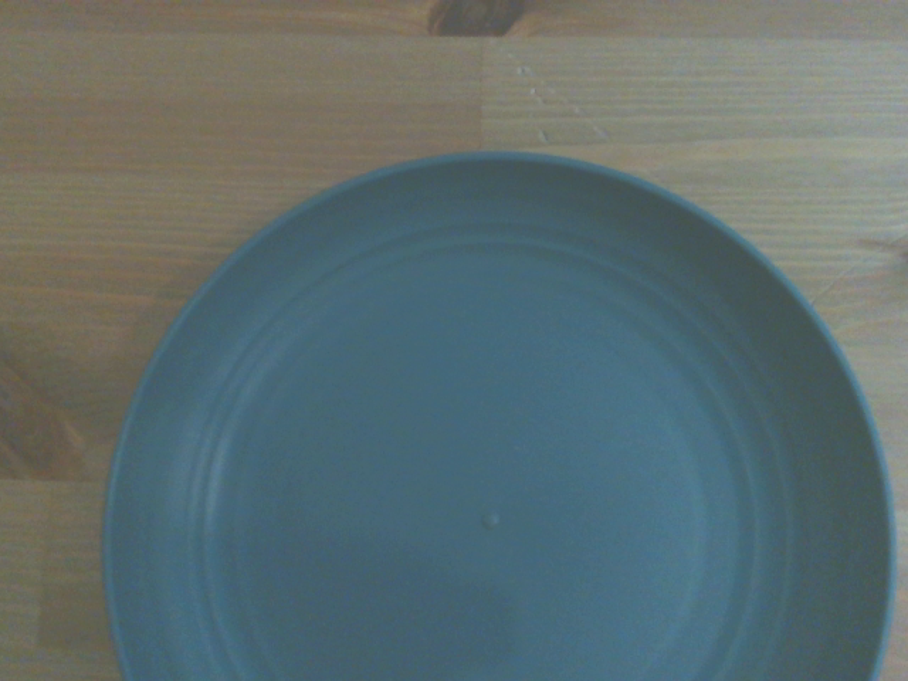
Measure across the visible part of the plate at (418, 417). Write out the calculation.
Physical span ≈ 19.8 cm
Edge pixels: (126, 417), (870, 417)
Span in pixels = 870 - 126 = 744 px
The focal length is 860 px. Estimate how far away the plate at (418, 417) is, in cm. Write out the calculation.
Depth = focal length · physical span / span in pixels = 860 · 19.8 / 744 = 22.9 cm
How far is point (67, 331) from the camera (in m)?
0.26
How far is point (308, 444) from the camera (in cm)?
24.9
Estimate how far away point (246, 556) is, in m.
0.24
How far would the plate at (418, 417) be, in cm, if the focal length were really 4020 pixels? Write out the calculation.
Depth = focal length · physical span / span in pixels = 4020 · 19.8 / 744 = 107.0 cm
